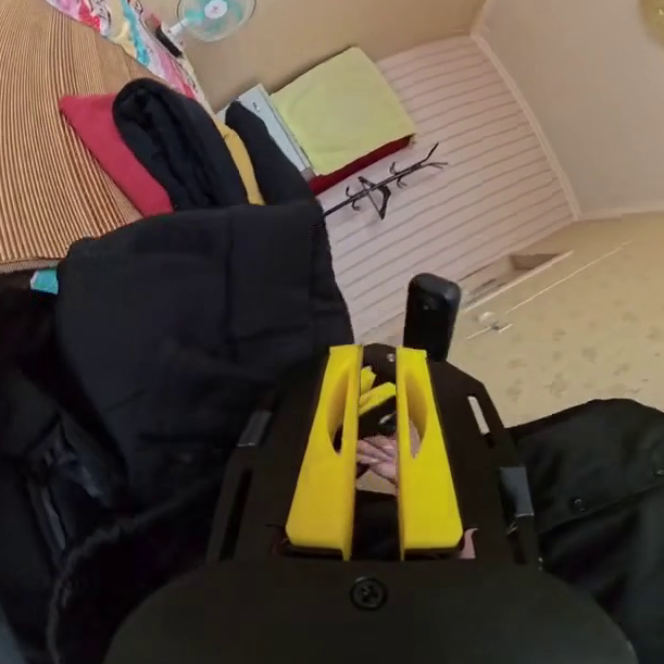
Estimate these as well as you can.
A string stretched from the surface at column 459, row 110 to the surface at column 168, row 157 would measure 2.88 meters.
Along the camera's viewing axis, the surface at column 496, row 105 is 2.23 meters out.
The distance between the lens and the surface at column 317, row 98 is 2.10 meters.
